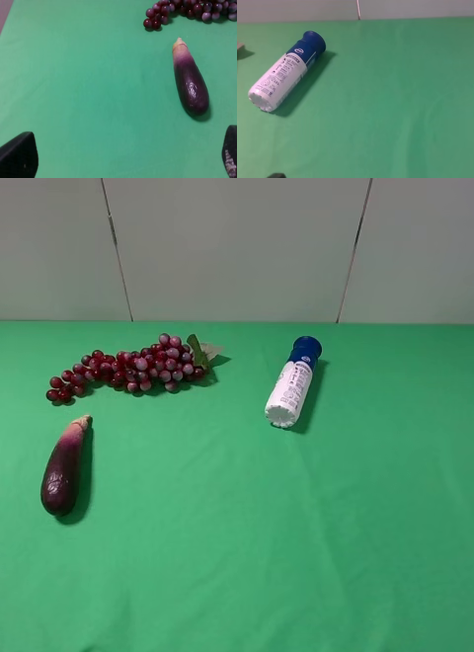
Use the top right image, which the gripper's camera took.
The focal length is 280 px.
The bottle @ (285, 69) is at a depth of 46 cm.
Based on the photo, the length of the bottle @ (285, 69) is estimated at 18 cm.
